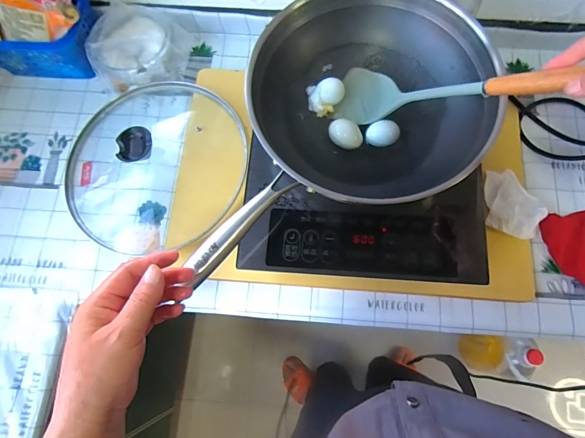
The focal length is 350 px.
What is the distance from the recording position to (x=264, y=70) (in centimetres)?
49.4

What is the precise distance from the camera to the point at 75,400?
249mm

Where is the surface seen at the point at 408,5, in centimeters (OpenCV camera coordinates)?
(16.8, -30.5, 50.0)

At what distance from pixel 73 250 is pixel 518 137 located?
0.787 metres

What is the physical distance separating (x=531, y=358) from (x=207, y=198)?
0.927m

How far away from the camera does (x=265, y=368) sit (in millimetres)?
1302

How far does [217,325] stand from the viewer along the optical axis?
1312 mm

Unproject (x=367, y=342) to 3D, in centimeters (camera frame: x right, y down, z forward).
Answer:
(27.4, 44.6, 123.6)

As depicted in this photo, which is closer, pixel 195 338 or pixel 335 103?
pixel 335 103

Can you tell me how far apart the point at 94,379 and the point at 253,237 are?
262mm

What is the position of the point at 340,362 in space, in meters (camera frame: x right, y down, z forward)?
(0.179, 0.522, 1.252)

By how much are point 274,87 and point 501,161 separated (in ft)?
1.331

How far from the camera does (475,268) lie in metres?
0.449

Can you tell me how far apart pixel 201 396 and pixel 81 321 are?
1.148m

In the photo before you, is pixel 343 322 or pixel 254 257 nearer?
pixel 254 257

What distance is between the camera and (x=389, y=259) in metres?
0.461

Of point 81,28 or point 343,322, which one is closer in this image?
point 343,322

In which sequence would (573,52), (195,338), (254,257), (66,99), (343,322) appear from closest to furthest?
(573,52)
(254,257)
(343,322)
(66,99)
(195,338)

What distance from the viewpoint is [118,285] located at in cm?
29.8

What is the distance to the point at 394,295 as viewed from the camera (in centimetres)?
55.7

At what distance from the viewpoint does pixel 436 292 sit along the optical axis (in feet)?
1.807

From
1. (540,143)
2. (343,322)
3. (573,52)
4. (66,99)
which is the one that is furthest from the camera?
(66,99)

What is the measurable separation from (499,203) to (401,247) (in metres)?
0.225
